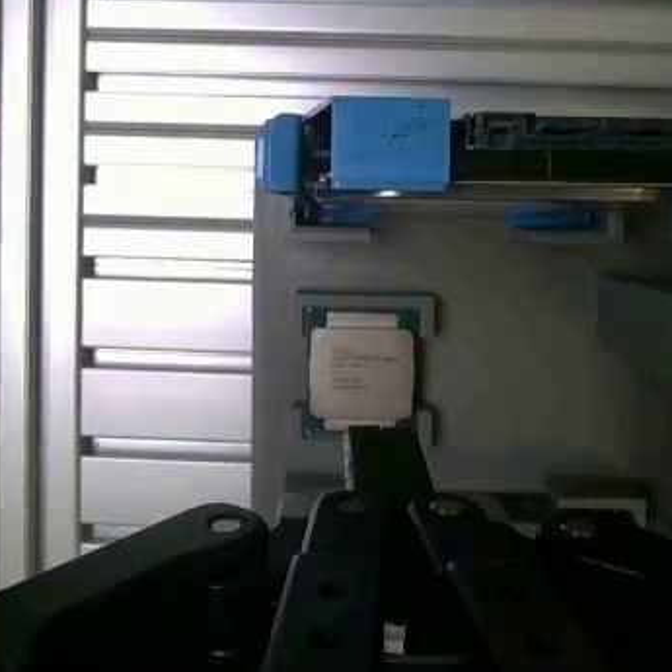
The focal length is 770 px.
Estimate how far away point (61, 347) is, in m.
0.336
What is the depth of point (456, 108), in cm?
32.6
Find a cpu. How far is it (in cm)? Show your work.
Position in the image: (363, 367)
Edges: (308, 371), (415, 371)
Span in the image = 415 - 308 = 107 px
Actual span: about 4.4 cm
Depth = focal length * actual span / span in the image = 770 * 4.4 / 107 = 31.7 cm
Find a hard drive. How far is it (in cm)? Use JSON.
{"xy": [532, 150], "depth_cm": 17.2}
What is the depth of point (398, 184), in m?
0.167
